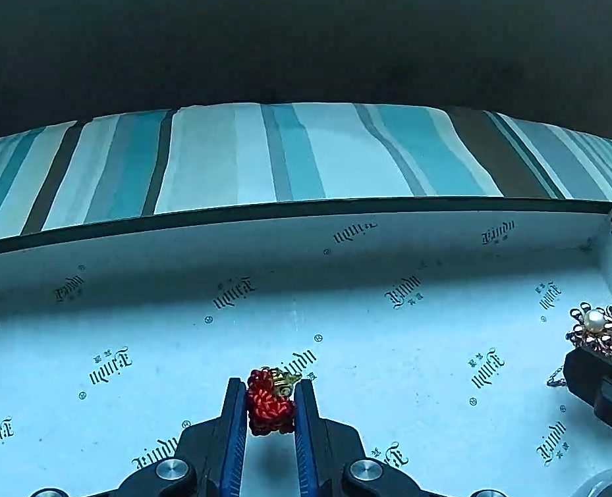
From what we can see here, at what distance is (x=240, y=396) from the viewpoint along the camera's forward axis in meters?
0.106

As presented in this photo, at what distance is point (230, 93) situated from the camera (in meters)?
0.483

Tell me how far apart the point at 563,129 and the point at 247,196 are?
331mm

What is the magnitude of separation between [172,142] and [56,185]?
8.9 centimetres

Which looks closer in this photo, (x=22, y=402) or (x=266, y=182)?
(x=22, y=402)

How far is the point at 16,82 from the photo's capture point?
399 mm

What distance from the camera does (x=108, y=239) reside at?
0.484 feet

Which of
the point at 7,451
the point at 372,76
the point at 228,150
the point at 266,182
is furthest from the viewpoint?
the point at 372,76

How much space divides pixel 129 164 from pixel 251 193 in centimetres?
10.2

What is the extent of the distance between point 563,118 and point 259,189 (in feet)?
1.942

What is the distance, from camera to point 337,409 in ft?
0.443

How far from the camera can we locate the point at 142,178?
0.241 meters

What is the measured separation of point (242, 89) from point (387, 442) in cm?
45.8

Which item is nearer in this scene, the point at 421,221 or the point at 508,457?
the point at 508,457

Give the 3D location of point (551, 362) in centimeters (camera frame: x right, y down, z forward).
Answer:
(10.9, 4.6, 14.9)

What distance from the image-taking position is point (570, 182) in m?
0.274

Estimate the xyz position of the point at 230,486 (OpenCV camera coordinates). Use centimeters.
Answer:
(-1.5, 4.8, 7.1)

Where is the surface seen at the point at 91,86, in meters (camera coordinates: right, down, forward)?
(-0.264, -0.215, 0.435)

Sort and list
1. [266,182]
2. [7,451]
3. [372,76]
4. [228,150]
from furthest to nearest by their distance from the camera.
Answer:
[372,76], [228,150], [266,182], [7,451]

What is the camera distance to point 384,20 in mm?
437

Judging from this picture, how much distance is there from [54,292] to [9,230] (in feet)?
0.344

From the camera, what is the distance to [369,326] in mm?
158

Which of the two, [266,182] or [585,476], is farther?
[266,182]
